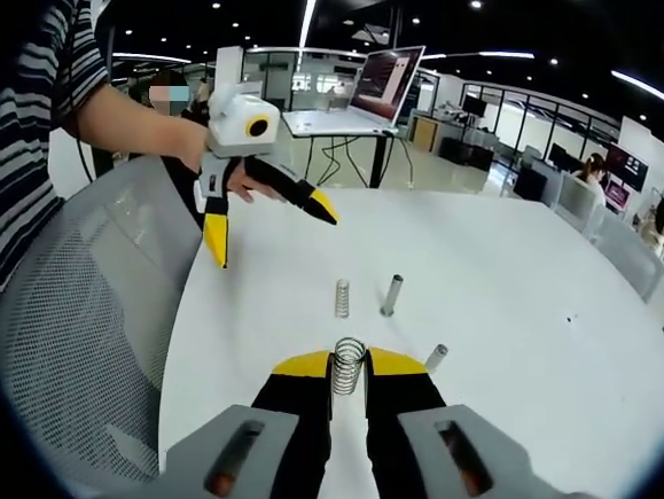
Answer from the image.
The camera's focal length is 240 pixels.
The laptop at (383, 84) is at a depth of 56.0 cm.
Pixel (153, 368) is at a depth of 19.2 cm.
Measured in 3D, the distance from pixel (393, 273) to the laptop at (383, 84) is 54.9 cm.
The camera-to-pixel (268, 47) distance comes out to 397.1 cm.
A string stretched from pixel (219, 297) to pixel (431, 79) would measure 642.4 cm.
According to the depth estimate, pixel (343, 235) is 41.2 cm from the camera.
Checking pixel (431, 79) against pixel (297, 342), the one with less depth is pixel (297, 342).
